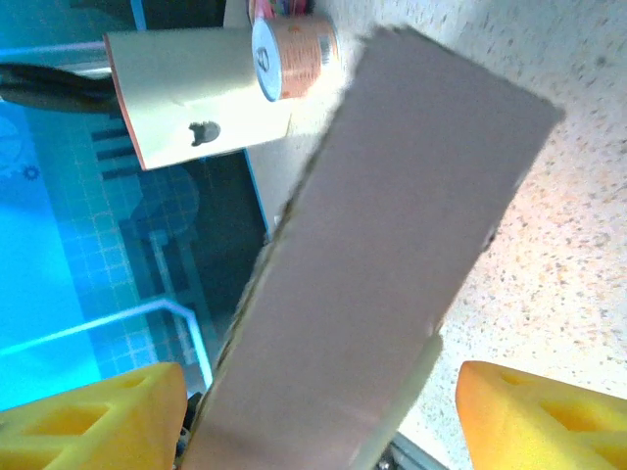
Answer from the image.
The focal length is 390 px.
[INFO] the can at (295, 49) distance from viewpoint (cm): 33.7
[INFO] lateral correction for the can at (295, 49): left
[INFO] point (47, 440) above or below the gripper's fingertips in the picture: below
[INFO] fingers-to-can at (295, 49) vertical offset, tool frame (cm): 7.3 up
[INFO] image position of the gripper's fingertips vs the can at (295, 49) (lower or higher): lower
